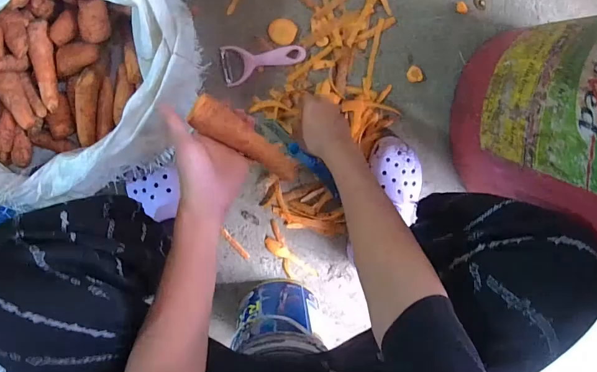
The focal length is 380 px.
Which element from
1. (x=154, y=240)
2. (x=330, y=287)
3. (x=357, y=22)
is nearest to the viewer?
(x=154, y=240)

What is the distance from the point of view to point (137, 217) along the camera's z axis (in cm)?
49.3

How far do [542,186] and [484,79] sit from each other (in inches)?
10.00

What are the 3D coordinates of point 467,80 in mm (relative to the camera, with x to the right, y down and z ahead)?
(300, -182, 607)

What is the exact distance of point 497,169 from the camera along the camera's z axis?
49.8 cm

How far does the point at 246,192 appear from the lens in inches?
26.17

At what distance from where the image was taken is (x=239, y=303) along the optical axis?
2.343 ft

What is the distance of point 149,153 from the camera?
1.812 ft

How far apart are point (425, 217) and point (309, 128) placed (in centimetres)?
20.6

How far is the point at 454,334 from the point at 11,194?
613mm

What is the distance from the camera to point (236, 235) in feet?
2.243

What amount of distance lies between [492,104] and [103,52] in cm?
61.9

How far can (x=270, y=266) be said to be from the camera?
2.316 ft

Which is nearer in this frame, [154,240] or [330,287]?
[154,240]

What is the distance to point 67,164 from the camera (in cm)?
48.1

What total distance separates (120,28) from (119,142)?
0.781 ft

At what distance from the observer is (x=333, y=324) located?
0.693 m

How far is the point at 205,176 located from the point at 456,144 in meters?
0.468

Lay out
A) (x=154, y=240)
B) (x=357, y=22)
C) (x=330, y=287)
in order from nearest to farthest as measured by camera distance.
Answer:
(x=154, y=240)
(x=357, y=22)
(x=330, y=287)

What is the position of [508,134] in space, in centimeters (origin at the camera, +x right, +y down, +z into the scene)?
(28.5, -6.8, 45.7)

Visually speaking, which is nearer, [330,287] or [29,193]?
[29,193]

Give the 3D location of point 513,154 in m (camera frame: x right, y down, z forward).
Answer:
(0.284, -0.039, 0.444)
